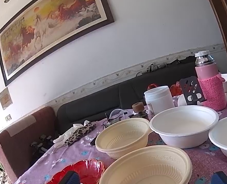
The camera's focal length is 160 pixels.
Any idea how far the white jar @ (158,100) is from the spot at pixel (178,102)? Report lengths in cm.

15.1 cm

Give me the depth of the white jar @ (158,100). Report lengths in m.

0.462 m

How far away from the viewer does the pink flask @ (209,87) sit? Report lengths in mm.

394 mm

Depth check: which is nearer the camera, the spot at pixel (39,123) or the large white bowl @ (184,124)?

the large white bowl @ (184,124)

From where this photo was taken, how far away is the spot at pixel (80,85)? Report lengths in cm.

196.8 cm

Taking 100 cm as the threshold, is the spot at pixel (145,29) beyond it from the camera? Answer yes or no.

yes

